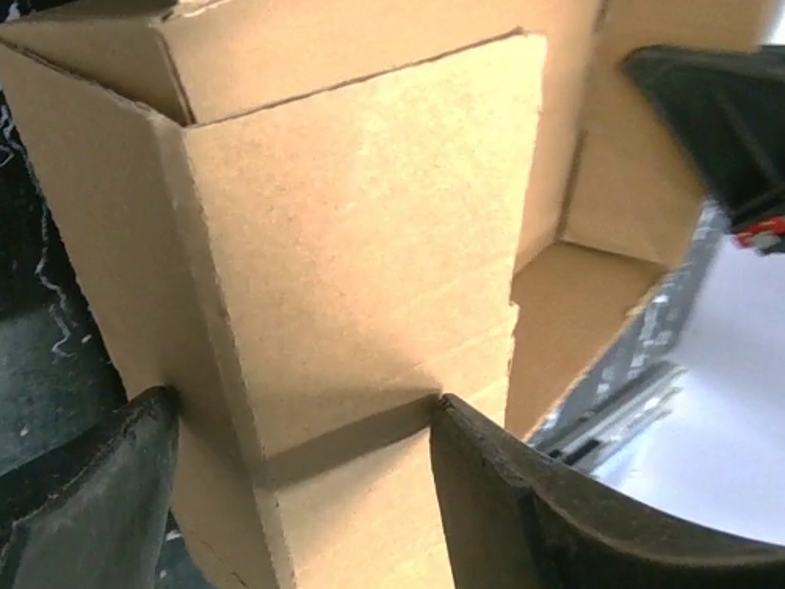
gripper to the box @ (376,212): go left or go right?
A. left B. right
B. right
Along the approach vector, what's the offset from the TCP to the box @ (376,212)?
6 mm
